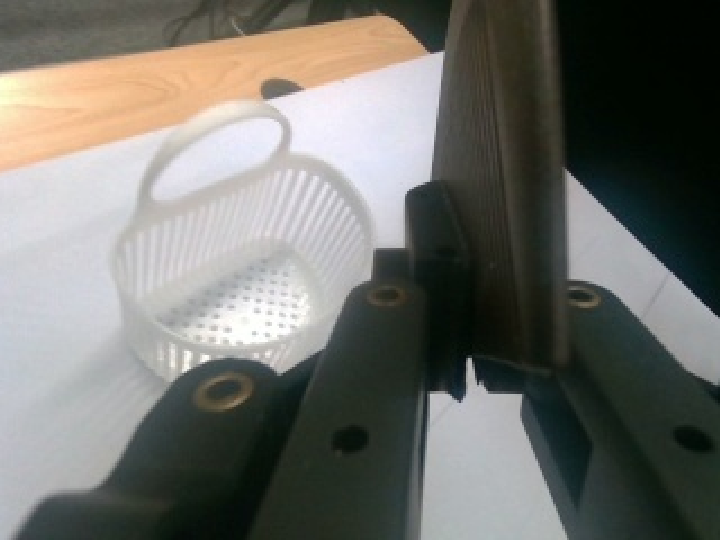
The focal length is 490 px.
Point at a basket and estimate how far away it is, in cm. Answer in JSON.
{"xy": [241, 257], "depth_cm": 33.5}
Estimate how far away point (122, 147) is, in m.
0.35
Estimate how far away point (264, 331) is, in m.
0.32
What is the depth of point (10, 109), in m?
0.34
